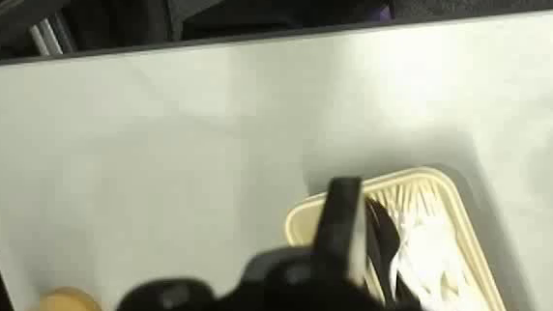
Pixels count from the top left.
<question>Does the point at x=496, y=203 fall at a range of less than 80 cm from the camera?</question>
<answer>yes</answer>
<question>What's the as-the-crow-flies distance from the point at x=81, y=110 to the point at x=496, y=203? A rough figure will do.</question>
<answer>about 39 cm</answer>
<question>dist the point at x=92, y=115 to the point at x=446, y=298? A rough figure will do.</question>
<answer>about 37 cm</answer>
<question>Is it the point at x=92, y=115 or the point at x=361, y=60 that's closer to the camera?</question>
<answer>the point at x=361, y=60</answer>
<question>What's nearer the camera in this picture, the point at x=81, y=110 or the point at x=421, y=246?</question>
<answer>the point at x=421, y=246</answer>
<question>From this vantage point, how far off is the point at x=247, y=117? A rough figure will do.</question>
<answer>about 64 cm</answer>
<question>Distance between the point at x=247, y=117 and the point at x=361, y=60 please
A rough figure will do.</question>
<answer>about 12 cm</answer>
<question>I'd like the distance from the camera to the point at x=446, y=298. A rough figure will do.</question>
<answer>about 62 cm</answer>
